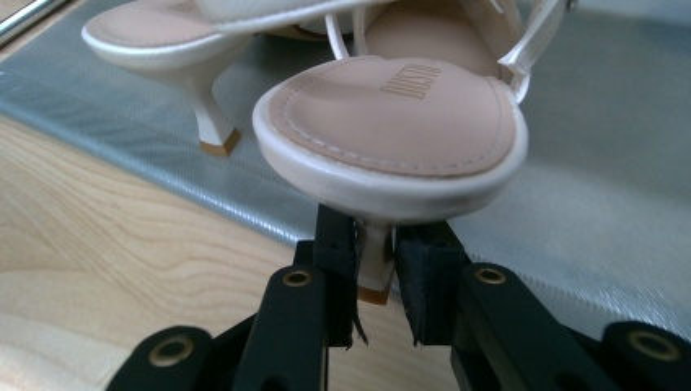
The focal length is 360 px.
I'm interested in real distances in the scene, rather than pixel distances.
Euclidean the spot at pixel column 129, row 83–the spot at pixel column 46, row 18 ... 0.12 m
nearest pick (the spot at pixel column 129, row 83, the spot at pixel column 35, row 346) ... the spot at pixel column 35, row 346
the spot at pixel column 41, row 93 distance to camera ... 0.21 m
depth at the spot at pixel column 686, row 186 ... 0.15 m
